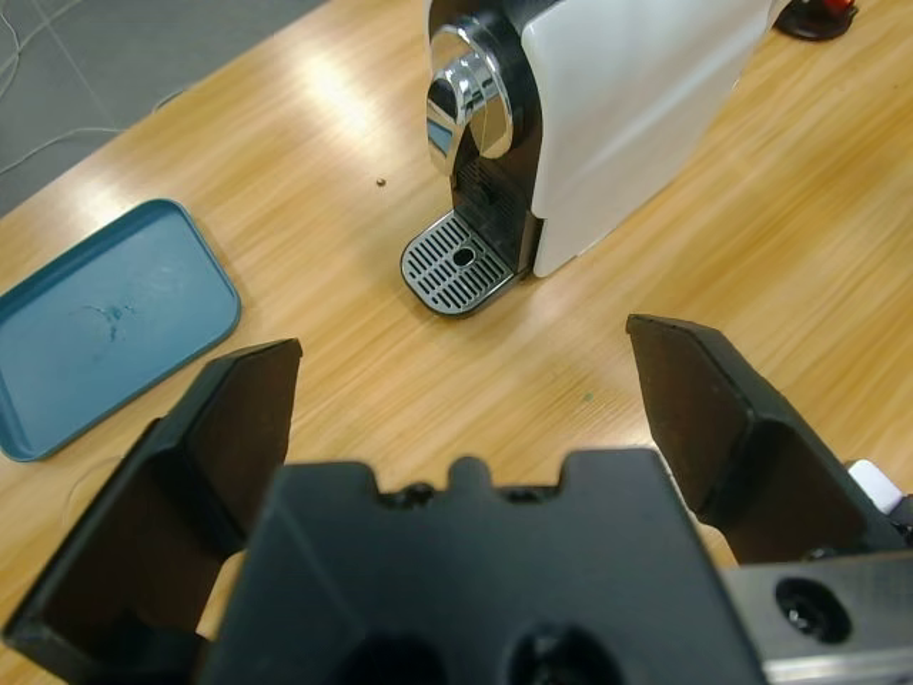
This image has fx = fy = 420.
Does a rightward nudge carry the blue tray near column 129, row 306 toward the centre or away from the centre of the image? Toward the centre
For the quickest grab of the blue tray near column 129, row 306, should the gripper parked at the left or right edge of the picture be used? Left
